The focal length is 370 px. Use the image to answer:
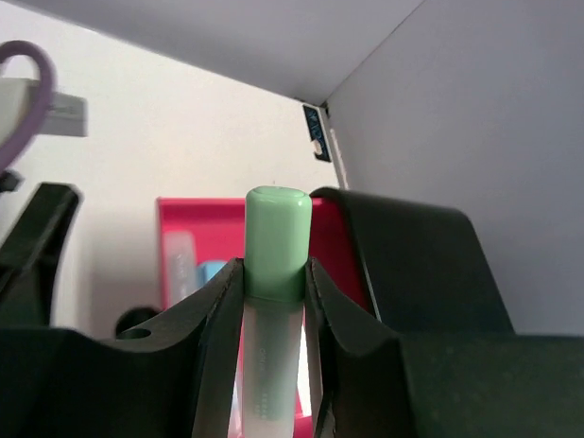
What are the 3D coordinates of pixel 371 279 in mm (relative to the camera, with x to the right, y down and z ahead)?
(58, 44, 266)

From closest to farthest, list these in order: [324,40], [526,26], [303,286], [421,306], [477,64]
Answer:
[303,286] → [421,306] → [526,26] → [477,64] → [324,40]

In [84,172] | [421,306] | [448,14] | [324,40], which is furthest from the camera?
[324,40]

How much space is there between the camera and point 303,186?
54.4 cm

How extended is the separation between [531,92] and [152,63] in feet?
1.462

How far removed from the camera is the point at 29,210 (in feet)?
0.590

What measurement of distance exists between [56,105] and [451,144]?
422 millimetres

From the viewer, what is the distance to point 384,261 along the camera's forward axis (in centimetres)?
28.3

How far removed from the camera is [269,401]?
0.143 metres

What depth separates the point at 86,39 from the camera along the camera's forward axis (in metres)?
0.433

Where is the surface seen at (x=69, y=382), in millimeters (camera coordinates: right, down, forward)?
(-22, 16, 36)

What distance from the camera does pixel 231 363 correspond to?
109mm

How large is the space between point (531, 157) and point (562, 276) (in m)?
0.125

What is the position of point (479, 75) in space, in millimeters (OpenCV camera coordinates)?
(223, -171, 441)

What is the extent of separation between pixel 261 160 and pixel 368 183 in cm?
17.5

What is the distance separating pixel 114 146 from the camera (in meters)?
0.396

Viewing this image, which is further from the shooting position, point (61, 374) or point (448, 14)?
point (448, 14)

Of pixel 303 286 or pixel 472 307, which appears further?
pixel 472 307

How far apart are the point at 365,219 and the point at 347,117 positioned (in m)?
0.376

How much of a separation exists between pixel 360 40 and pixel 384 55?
4.5 centimetres

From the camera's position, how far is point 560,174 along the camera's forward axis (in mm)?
363

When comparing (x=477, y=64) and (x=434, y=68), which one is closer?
(x=477, y=64)

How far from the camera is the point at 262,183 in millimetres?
499
